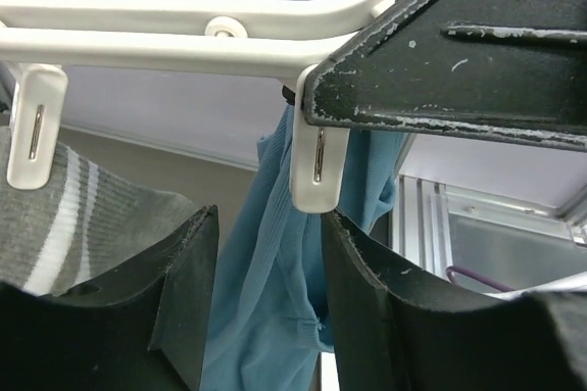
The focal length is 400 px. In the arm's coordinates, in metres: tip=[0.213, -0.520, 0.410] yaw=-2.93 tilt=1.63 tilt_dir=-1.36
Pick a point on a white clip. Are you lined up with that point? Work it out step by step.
White clip: at (41, 83)
Spot straight below the gripper: (268, 214)
Error right in the image ~ -0.076 m
Error up in the image ~ 0.016 m
Image right, in the arm's axes = (cos(yaw), sin(yaw)) = (cos(-2.93), sin(-2.93)) = (-0.978, -0.210)
Image up, in the arm's axes = (-sin(yaw), cos(yaw)) = (0.210, -0.978)
Move = error right * image right + error up * image up = -0.076 * (-0.978, -0.210) + 0.016 * (0.210, -0.978) = (0.078, 0.000) m
New position = tip + move = (0.213, -0.520) + (0.078, 0.000) = (0.291, -0.520) m
Length of the move = sqrt(0.078**2 + 0.000**2) = 0.078 m
Lined up (within 0.02 m)? 0.078 >= 0.02, so no
